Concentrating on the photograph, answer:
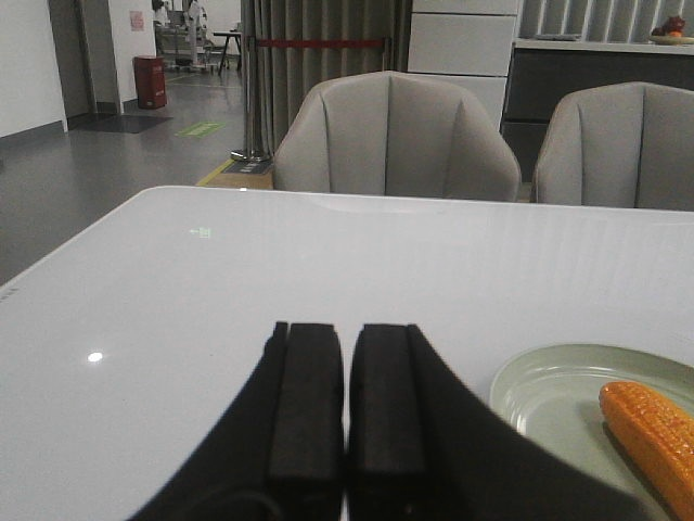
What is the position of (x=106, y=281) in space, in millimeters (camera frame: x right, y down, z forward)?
(-253, 48, 563)

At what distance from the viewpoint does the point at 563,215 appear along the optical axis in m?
0.81

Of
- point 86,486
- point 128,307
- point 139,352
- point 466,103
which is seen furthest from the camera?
point 466,103

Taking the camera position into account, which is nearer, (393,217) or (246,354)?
(246,354)

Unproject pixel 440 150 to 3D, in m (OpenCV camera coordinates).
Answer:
(0.193, -0.178, 1.104)

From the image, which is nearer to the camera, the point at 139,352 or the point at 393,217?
the point at 139,352

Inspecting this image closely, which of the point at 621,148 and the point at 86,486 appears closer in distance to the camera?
the point at 86,486

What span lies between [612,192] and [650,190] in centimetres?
7.8

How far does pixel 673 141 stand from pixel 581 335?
2.620ft

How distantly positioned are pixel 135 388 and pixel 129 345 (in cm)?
6.1

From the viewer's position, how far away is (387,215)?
786 mm

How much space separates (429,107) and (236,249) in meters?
0.61

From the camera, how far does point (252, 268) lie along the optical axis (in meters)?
0.61

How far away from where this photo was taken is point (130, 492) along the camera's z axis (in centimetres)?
31.8

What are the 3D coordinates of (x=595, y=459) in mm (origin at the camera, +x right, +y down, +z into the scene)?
(158, 142, 341)

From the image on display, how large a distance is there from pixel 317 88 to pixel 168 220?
1.691ft

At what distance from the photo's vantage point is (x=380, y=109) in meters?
1.13

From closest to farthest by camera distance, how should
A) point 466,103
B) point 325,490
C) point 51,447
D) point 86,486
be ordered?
1. point 325,490
2. point 86,486
3. point 51,447
4. point 466,103

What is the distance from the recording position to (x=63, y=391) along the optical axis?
40.0cm

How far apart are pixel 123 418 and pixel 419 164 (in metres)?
0.85

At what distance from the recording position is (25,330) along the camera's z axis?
0.47 meters

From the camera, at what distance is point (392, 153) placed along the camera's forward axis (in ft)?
3.73

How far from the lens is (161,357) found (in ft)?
1.45
